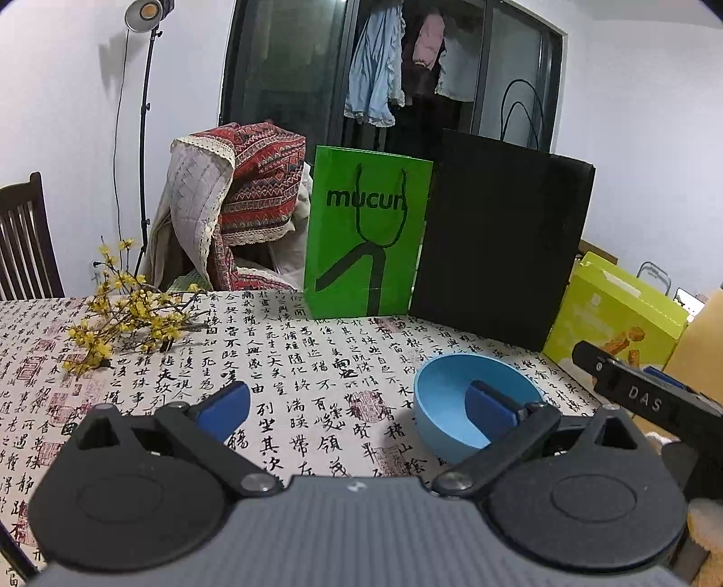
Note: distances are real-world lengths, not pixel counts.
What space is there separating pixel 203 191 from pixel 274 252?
39.6 centimetres

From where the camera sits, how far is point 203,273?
34.44 inches

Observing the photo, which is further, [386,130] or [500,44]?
[386,130]

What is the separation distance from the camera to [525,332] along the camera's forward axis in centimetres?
55.1

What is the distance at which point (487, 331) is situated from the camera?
1.897ft

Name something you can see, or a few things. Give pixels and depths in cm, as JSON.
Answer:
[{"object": "tablecloth", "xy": [293, 361], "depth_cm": 46.4}]

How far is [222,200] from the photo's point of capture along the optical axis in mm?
871

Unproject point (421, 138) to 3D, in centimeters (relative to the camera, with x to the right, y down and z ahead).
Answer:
(58.0, -149.9, 283.5)

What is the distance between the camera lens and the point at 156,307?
1.454 ft

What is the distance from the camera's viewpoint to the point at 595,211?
2.251 m

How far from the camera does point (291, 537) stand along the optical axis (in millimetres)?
44

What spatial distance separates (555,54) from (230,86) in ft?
8.249

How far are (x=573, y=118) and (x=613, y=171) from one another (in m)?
0.554

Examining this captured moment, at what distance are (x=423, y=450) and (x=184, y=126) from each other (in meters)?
1.806

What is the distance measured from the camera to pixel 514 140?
2.239 meters

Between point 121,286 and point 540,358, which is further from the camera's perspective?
point 540,358

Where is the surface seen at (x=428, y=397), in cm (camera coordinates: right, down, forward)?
(8.1, 11.3, 37.9)

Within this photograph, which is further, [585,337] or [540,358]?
[540,358]
